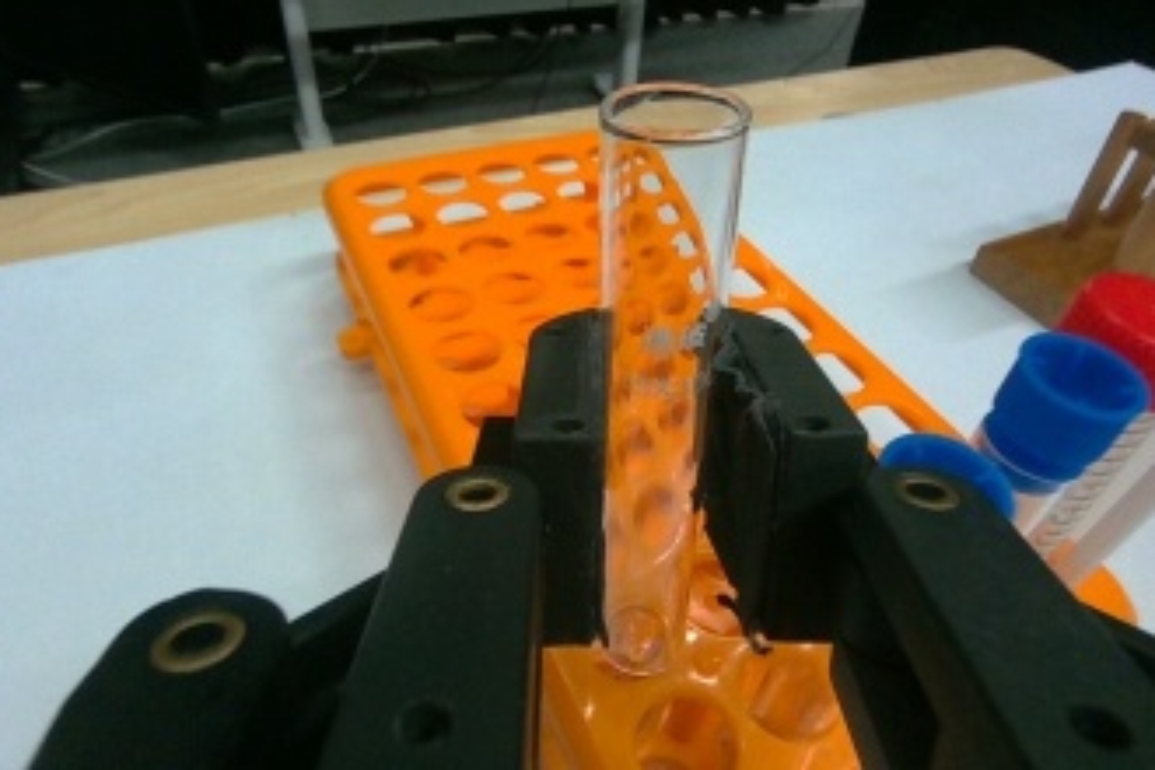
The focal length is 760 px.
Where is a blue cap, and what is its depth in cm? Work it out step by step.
Pixel: (1072, 397)
Opposite edges: (1017, 361), (1103, 447)
Size in pixels = sqrt((1103 - 1017)^2 + (447 - 361)^2) = 122 px
Actual size ≈ 1.5 cm
Depth = focal length * actual size / size in pixels = 760 * 1.5 / 122 = 9.3 cm
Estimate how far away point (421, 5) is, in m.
1.588
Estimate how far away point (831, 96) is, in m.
0.527
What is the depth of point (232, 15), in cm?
185.7
